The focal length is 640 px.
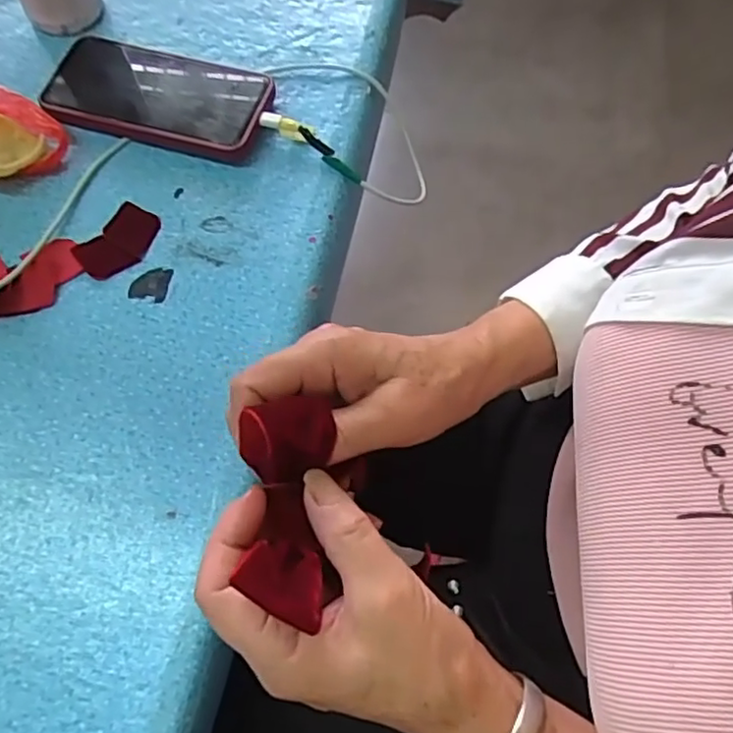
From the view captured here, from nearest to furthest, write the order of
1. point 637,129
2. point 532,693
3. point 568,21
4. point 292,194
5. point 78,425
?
1. point 532,693
2. point 78,425
3. point 292,194
4. point 637,129
5. point 568,21

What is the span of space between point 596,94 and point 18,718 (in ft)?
4.813

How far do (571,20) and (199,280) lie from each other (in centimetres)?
146.9

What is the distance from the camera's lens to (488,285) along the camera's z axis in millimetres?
1244

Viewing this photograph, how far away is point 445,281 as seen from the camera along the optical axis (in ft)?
4.073

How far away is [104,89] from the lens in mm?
468

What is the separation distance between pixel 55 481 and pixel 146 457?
0.052 meters

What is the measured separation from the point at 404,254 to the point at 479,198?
20.2cm

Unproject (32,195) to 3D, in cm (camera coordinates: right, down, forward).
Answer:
(-23.5, -12.1, 45.3)

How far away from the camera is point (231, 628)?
25.3cm

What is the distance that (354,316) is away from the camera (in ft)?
4.191

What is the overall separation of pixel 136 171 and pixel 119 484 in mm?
229

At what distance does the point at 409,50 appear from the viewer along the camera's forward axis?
135.5 cm

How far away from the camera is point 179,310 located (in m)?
0.423

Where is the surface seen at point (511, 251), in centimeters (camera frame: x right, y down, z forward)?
(28.3, -22.5, 125.7)

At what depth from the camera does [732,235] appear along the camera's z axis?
227 mm

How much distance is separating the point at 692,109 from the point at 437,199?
0.649 meters

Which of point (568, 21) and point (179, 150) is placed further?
point (568, 21)

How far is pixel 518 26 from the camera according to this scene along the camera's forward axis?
1.498m

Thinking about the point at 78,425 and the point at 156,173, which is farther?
the point at 156,173

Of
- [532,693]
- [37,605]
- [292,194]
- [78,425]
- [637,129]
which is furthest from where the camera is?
[637,129]

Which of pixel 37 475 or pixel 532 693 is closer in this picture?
pixel 532 693

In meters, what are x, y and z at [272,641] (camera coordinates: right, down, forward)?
(-0.037, 0.107, 0.251)
